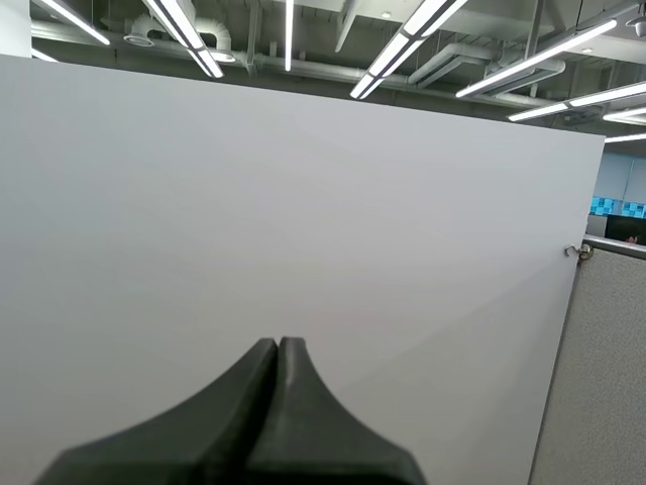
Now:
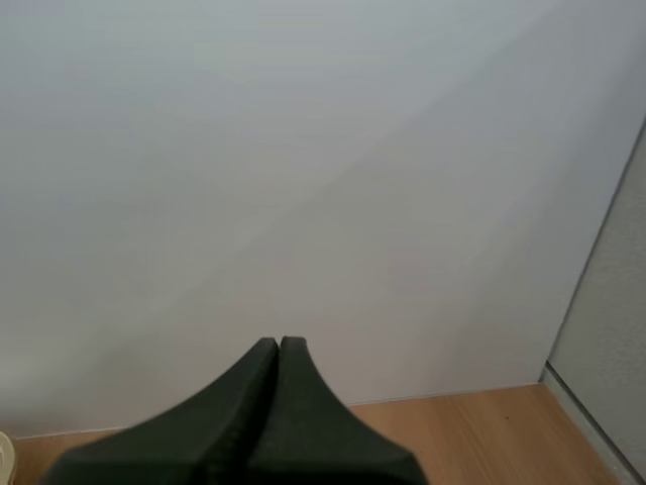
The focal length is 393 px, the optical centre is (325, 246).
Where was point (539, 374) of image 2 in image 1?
out of view
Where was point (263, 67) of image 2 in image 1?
[275, 326]
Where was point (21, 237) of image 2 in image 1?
[72, 420]
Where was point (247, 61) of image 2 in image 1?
[265, 322]
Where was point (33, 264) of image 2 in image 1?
[72, 441]
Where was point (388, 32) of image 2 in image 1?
[361, 314]
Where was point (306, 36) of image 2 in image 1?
[306, 311]
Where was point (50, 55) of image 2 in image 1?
[140, 305]
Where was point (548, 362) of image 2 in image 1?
out of view
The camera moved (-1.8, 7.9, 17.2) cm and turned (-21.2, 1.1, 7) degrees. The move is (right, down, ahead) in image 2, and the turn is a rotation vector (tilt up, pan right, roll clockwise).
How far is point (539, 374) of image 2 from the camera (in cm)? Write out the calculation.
In image 1: out of view, so can't triangulate
Depth by eye ~ 63.6 cm
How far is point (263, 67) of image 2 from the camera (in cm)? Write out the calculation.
In image 1: (275, 326)
Lens distortion: small
Without the rotation = (275, 326) rotated by (21.2, -1.1, -7) degrees = (269, 185)
Disparity in y = 185 - 67 = 118 px
Pixels from centre = 185 - 246 = -61 px
Depth = (focal length * move down - pixels from centre * move ahead) / disparity = (393 * 7.9 - (-61) * 17.2) / 118 = (3104.7 - (-1049.2)) / 118 = 4153.9 / 118 = 35.2 cm
